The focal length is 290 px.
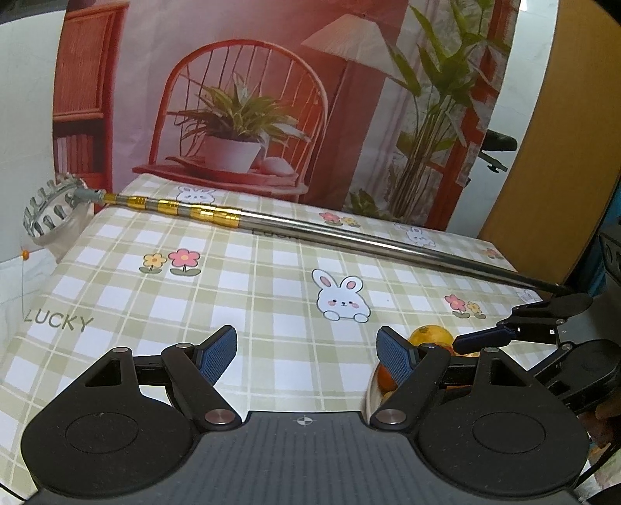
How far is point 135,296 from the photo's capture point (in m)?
0.266

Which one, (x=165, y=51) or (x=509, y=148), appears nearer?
(x=165, y=51)

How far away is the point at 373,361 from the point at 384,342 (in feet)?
0.581

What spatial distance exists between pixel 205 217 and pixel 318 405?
0.311 m

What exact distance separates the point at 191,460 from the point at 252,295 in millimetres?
280

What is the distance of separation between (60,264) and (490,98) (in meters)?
1.062

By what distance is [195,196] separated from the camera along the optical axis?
48.0 centimetres

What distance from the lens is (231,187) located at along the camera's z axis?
2.317 ft

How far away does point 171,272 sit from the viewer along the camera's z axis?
0.312m

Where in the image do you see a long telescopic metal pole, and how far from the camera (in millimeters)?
[349,237], 446 millimeters

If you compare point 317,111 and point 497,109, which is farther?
point 497,109

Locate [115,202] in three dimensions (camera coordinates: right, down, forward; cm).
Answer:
(-31.0, -9.3, 39.0)

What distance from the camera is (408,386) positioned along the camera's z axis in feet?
0.233

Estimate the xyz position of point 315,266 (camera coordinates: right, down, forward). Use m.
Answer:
(0.014, 0.010, 0.397)

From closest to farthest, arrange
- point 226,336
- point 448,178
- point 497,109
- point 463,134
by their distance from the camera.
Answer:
point 226,336 < point 463,134 < point 448,178 < point 497,109

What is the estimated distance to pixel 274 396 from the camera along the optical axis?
0.741ft

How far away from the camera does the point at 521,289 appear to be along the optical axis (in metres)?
0.516

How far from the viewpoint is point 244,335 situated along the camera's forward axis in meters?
0.271

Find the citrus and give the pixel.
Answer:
(431, 336)
